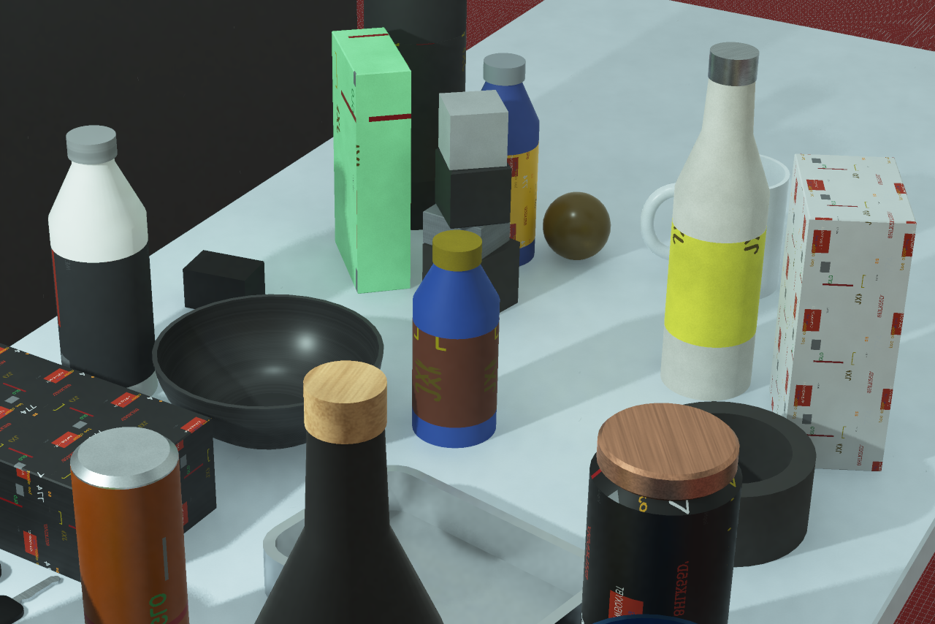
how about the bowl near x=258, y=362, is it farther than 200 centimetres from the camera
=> Nope
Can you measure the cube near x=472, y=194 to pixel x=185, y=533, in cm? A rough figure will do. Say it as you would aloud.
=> Thirty-two centimetres
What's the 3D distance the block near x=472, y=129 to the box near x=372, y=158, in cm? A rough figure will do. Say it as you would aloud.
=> Nine centimetres
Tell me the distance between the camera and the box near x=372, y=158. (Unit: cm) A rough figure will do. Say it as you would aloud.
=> One hundred thirty-five centimetres
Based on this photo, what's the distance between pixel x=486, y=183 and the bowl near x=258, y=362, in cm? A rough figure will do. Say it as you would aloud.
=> Twenty centimetres
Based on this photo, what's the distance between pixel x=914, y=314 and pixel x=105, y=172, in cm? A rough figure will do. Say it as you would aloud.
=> Fifty-eight centimetres
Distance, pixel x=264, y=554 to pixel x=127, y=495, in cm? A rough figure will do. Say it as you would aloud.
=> Fourteen centimetres
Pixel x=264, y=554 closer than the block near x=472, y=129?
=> Yep
